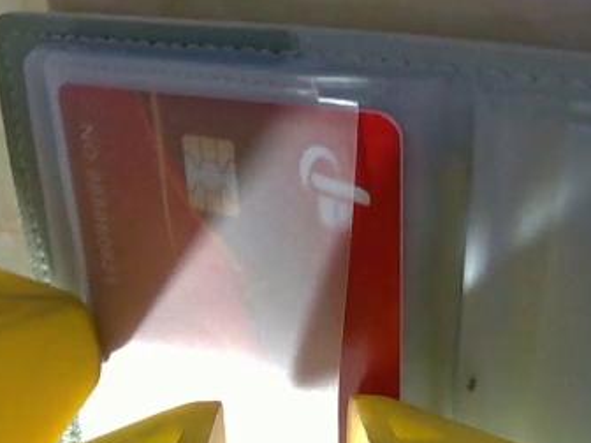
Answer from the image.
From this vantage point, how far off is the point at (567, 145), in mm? ~71 mm
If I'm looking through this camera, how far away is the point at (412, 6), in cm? ~8.0 cm
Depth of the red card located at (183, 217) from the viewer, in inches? ~3.8 in
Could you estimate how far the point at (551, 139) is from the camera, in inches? ~2.8 in
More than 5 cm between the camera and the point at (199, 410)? Yes
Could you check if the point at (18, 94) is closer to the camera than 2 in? No
